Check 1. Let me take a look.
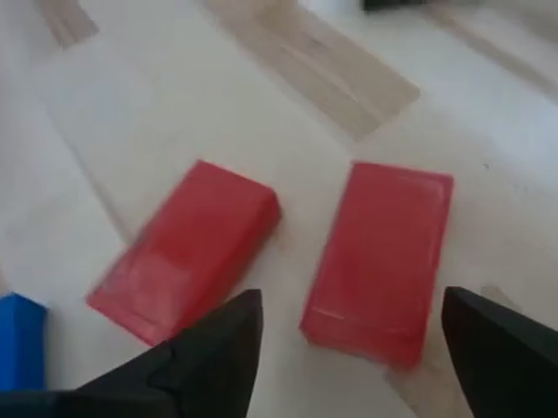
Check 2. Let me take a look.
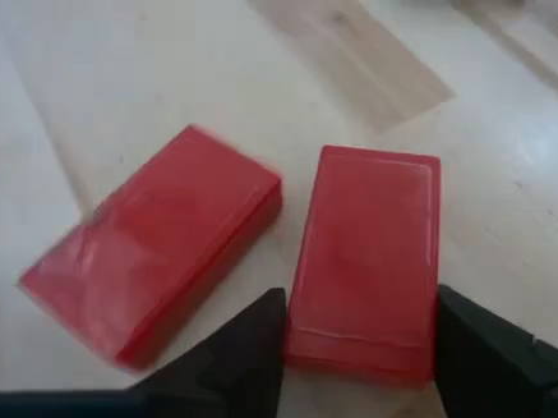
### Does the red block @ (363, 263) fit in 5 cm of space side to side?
yes

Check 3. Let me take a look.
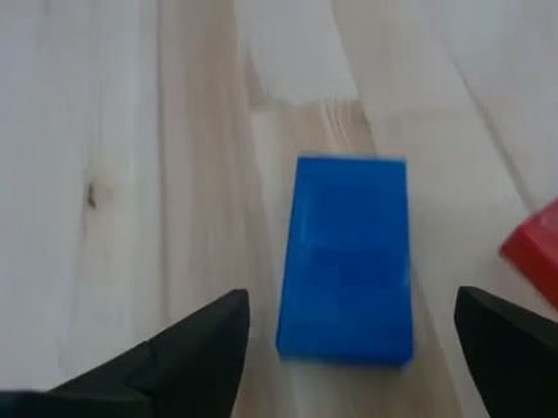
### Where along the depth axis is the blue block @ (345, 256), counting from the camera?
It's about 11 cm away.

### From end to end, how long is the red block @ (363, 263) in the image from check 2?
I'd put the red block @ (363, 263) in the image from check 2 at 6 cm.

